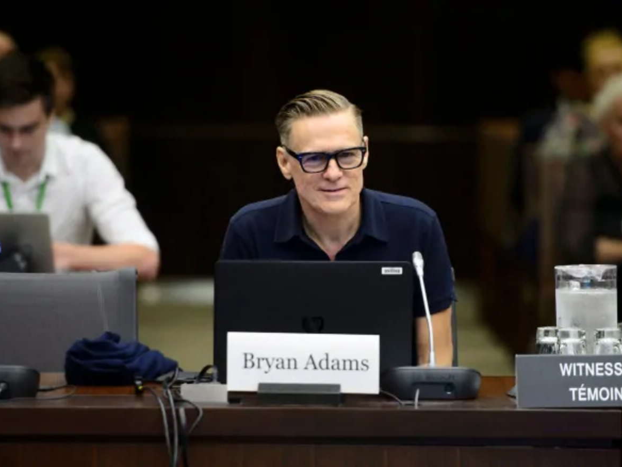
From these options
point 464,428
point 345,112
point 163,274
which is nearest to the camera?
point 464,428

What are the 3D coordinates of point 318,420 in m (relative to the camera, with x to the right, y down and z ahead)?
(0.01, 0.34, 5.69)

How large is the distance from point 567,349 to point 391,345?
366 millimetres

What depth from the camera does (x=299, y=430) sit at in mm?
5699

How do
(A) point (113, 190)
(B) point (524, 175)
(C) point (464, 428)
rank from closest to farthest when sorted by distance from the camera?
1. (C) point (464, 428)
2. (A) point (113, 190)
3. (B) point (524, 175)

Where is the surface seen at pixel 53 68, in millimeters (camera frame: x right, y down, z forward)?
(-1241, -794, 14920)

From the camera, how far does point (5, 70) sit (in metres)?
9.72

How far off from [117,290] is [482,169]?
13519 millimetres

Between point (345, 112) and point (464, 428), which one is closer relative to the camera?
point (464, 428)

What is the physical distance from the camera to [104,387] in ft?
21.4

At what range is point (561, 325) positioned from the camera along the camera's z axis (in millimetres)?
6373

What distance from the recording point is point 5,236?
343 inches

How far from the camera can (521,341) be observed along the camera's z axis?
15.4m

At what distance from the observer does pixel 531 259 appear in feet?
48.9

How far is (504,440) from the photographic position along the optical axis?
18.7 ft

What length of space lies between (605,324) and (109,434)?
3.77ft

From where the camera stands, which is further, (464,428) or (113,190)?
(113,190)

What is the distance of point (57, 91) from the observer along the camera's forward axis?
48.9ft

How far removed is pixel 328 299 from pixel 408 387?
0.30 m

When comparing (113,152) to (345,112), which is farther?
(113,152)

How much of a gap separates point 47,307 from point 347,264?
5.36ft

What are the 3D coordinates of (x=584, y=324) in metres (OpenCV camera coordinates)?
(0.56, 0.19, 6.32)

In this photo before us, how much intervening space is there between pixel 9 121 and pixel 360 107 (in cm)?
1248
